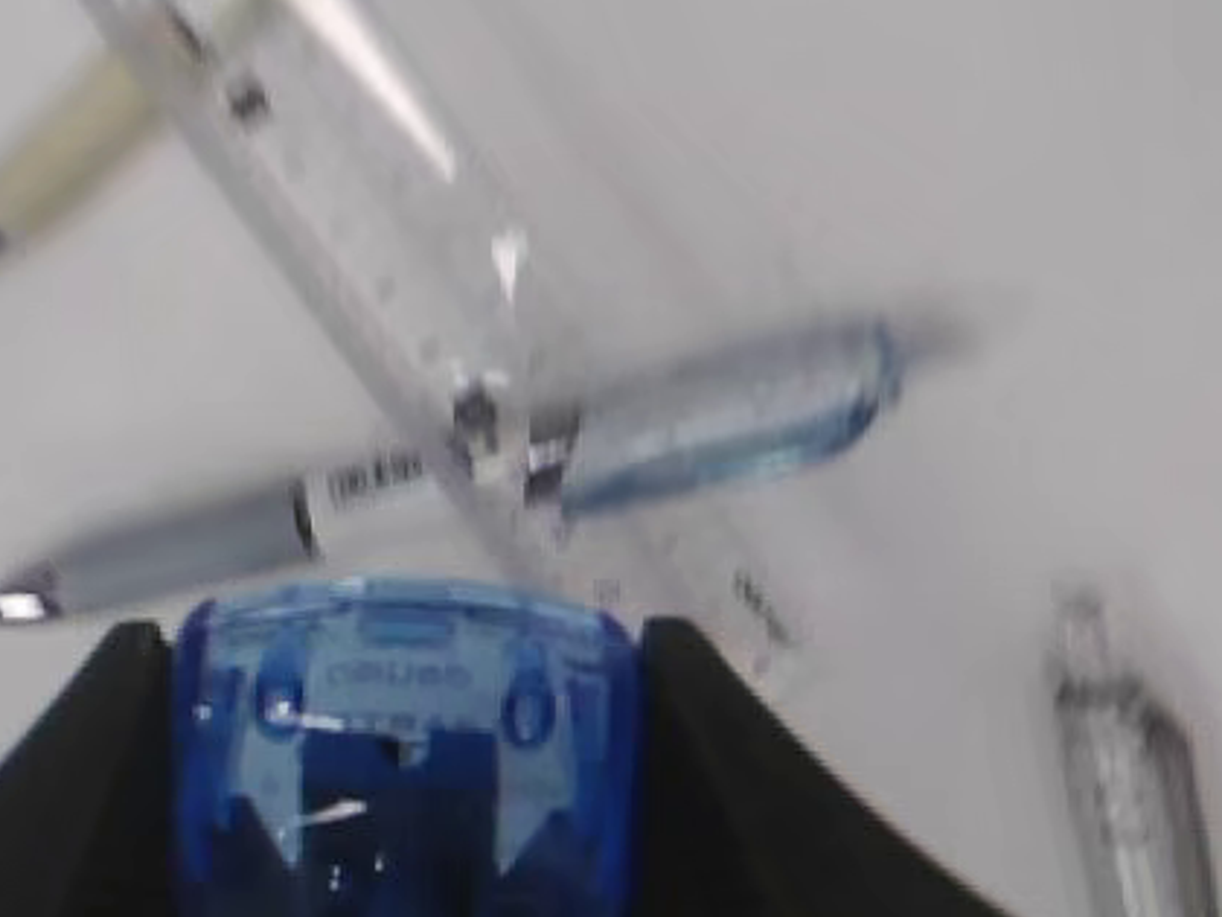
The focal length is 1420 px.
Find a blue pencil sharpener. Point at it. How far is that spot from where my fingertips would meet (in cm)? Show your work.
Where the fingertips would meet: at (391, 662), depth ~ 12.1 cm
Blue pencil sharpener: at (400, 819), depth ~ 10.4 cm
Ahead = object depth - fingertip depth = 10.4 - 12.1 = -1.7 cm
Right of the fingertips ~ 0.1 cm
Down from the fingertips ~ 0.8 cm
Distance = sqrt(ahead**2 + right**2 + down**2) = sqrt((-1.7)**2 + 0.1**2 + 0.8**2) = 1.9 cm
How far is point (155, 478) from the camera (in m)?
0.219
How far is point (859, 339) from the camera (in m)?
0.196
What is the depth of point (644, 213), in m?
0.203
